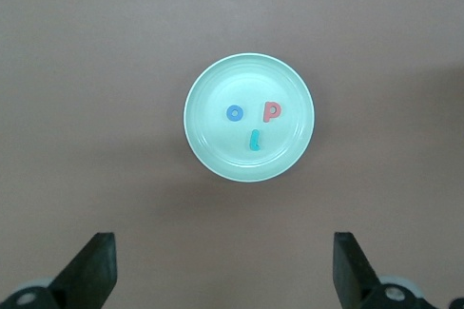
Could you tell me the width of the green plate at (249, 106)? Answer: 19.8 cm
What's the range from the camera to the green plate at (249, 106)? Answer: 57.8 cm
